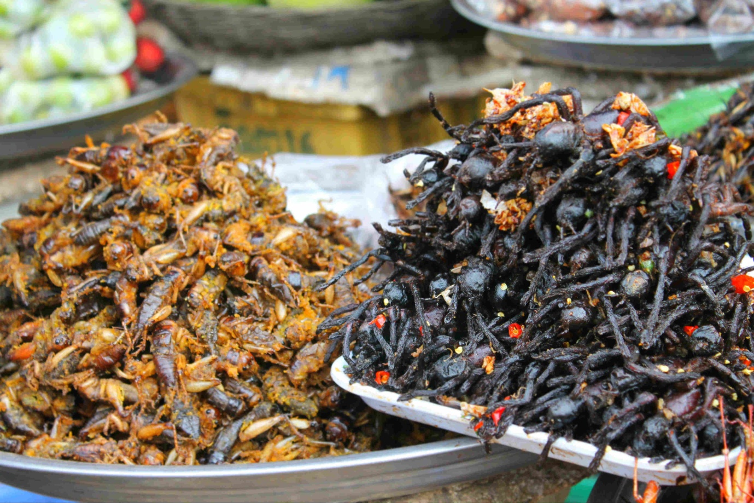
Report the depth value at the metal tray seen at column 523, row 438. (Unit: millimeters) Somewhere near 360 mm.
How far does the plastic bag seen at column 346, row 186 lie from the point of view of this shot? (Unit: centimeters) 57.6 cm from the camera.
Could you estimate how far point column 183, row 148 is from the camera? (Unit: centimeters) About 47.2 cm.
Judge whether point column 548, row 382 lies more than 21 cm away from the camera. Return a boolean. true
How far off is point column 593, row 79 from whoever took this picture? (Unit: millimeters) 739 mm or so.
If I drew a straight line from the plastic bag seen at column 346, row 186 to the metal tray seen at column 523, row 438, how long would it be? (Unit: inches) approx 10.5 in
